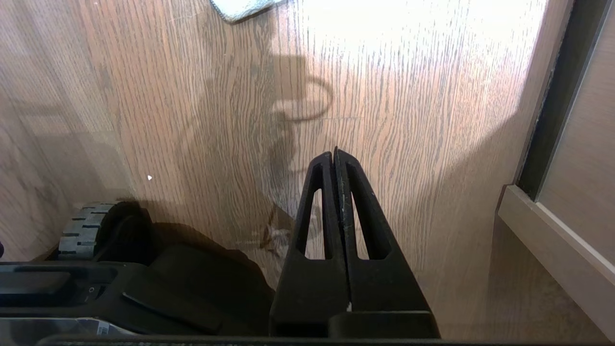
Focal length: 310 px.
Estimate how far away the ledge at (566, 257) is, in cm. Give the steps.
Physical span ≈ 6.0 cm
Endpoints: (549, 273), (585, 241)
Span in the image = √((585 − 549)² + (273 − 241)²) = 48 px
Depth = focal length × physical span ÷ span in the image = 310 × 6.0 ÷ 48 = 38.8 cm
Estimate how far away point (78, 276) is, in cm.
35.1
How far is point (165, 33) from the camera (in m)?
0.402
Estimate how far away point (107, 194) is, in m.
0.514
